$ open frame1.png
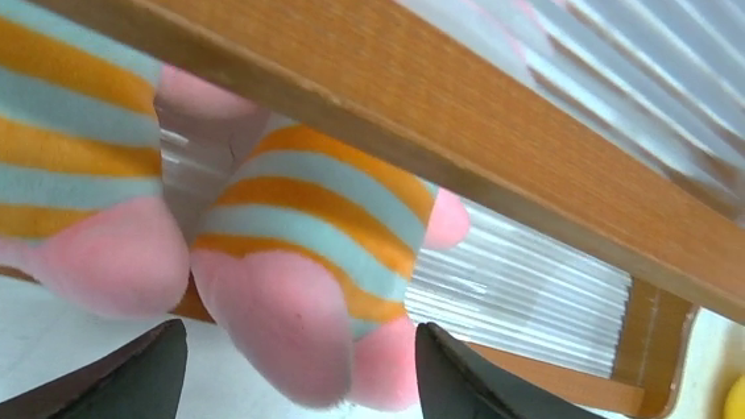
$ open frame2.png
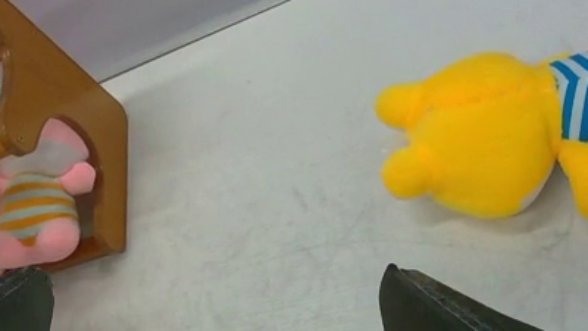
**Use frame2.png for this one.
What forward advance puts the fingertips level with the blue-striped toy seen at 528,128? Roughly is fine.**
approx. 19 cm

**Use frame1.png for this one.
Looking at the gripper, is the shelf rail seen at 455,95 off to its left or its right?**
right

